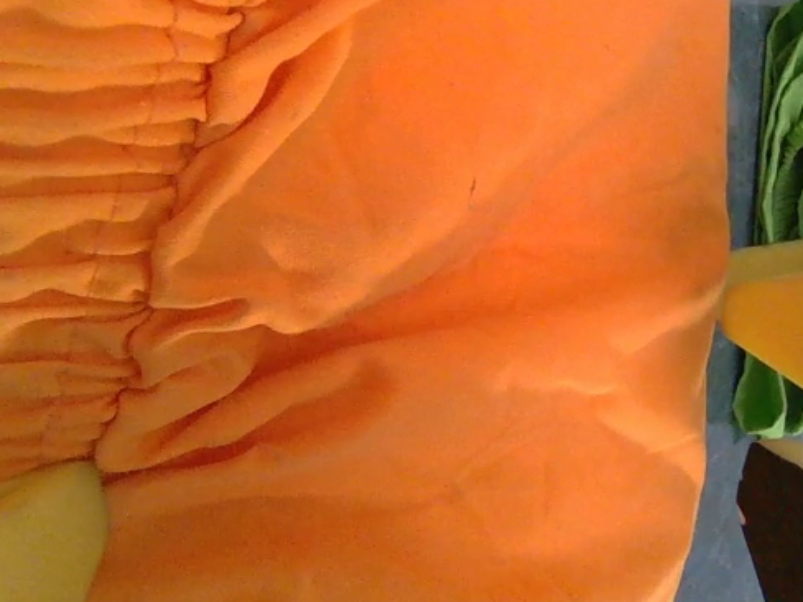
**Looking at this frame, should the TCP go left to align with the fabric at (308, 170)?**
Yes.

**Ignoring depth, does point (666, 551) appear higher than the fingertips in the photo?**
No.

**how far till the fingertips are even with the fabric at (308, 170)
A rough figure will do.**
4 cm.

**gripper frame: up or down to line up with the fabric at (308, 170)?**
Up.

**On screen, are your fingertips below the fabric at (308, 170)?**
Yes.

